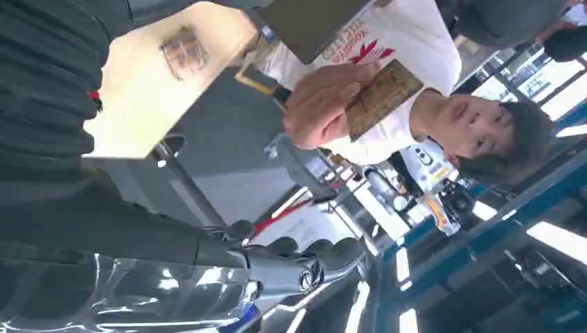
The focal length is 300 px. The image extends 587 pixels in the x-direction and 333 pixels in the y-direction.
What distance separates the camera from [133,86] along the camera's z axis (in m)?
0.465

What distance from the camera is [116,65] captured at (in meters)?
0.413

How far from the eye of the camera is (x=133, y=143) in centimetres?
57.3

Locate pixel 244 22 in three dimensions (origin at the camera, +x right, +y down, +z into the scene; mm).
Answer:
(-88, -260, 530)

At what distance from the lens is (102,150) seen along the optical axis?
20.76 inches

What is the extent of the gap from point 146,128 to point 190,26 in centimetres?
21.9

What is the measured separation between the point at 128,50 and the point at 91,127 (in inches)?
5.78

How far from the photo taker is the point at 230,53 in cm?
57.1

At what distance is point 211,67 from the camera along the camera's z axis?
0.563 m

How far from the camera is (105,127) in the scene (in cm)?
49.1

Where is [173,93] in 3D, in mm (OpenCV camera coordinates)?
(-219, -137, 544)

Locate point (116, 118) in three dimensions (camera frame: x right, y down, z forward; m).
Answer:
(-0.294, -0.082, 0.493)

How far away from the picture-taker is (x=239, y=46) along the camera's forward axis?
1.884 feet

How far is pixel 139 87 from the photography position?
0.475 meters
